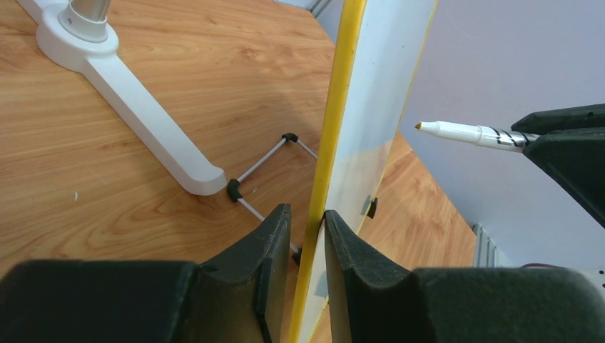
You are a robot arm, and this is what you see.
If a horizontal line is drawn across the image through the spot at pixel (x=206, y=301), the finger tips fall above it.
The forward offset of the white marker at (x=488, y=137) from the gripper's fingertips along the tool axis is 1 in.
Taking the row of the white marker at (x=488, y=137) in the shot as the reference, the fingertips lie below it.
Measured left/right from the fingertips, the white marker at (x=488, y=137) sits 3 in to the right.
